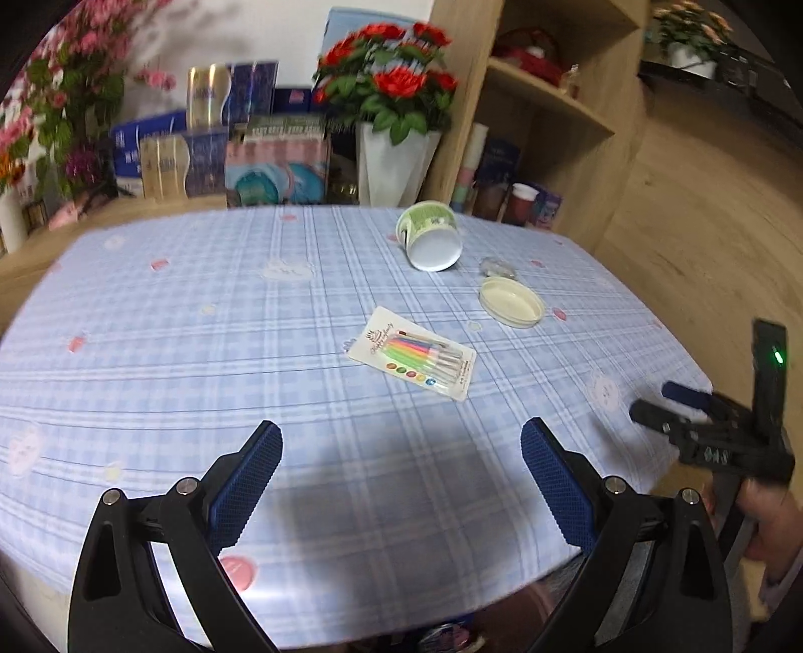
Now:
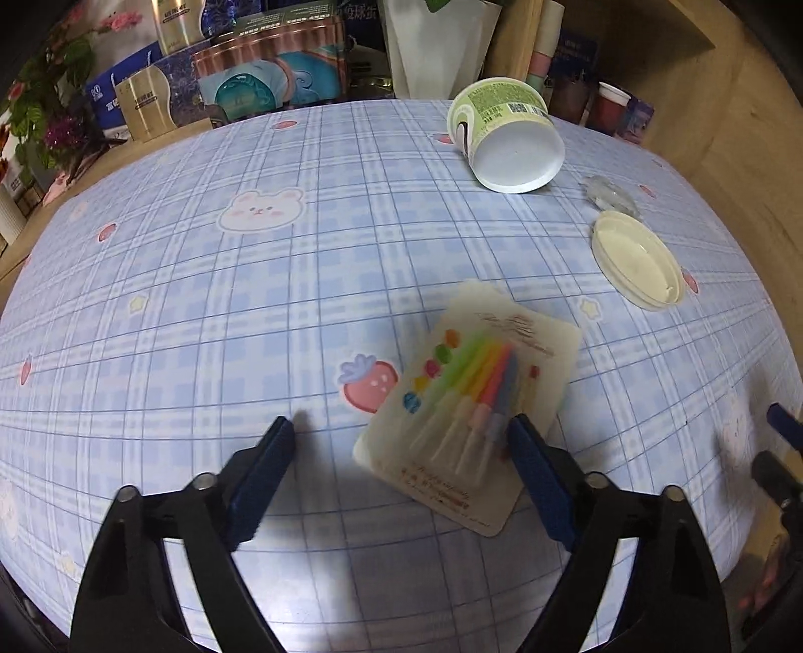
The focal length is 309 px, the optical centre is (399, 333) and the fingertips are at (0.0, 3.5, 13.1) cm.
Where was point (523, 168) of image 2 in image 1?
[438, 257]
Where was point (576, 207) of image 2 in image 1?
[473, 277]
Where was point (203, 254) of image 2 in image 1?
[255, 289]
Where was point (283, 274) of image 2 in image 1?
[309, 303]
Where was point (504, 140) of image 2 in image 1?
[426, 240]
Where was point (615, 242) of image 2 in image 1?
[494, 294]
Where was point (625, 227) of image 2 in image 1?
[503, 285]
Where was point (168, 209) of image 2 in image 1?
[217, 259]
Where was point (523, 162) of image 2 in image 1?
[437, 253]
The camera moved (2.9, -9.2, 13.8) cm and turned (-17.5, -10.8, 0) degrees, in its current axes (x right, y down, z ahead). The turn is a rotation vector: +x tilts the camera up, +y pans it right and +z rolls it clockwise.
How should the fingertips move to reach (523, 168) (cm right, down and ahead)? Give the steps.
Same point in image 1: (438, 257)
Lens distortion: too large to triangulate
Depth ≈ 18.9 cm
Right of the camera ≈ 9.1 cm
Down from the camera ≈ -12.0 cm
From the fingertips = (right, down, depth) - fingertips = (9.1, -12.0, 18.9) - (0.0, 3.5, 13.1) = (9.1, -15.5, 5.8) cm
Would closing now pinch that exact spot? no
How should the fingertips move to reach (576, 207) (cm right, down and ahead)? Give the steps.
Same point in image 1: (473, 277)
Lens distortion: too large to triangulate
Depth ≈ 21.4 cm
Right of the camera ≈ 15.0 cm
Down from the camera ≈ -10.7 cm
From the fingertips = (right, down, depth) - fingertips = (15.0, -10.7, 21.4) - (0.0, 3.5, 13.1) = (15.0, -14.2, 8.3) cm
Would closing now pinch that exact spot? no
